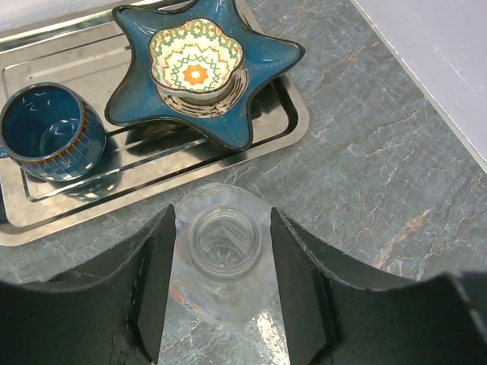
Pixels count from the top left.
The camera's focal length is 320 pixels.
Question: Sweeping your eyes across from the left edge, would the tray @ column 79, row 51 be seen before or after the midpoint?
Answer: Before

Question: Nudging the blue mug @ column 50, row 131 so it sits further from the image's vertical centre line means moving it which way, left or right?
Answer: Left

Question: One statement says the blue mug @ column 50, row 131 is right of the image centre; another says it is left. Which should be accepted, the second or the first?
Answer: The second

